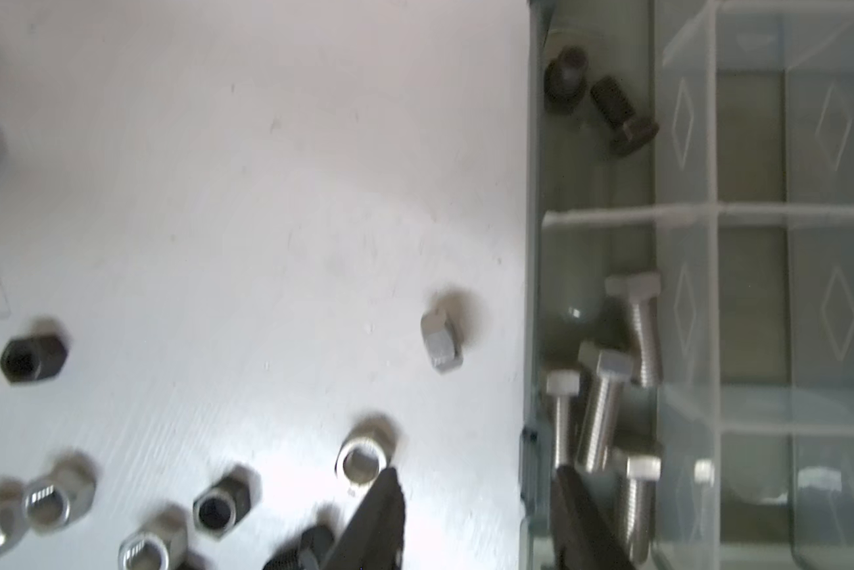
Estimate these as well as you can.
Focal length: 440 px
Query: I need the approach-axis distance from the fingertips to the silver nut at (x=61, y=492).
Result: about 7.2 centimetres
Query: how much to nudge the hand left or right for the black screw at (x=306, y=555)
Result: 7.5 centimetres left
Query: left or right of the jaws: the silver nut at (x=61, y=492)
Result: left
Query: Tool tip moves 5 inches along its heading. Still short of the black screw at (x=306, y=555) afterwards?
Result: no
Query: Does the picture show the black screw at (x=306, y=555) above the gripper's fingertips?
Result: no
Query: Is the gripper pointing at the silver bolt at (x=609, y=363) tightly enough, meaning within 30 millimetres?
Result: no
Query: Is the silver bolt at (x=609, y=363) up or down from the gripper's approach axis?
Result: down
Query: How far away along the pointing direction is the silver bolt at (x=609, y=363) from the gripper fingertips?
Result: about 7.9 centimetres
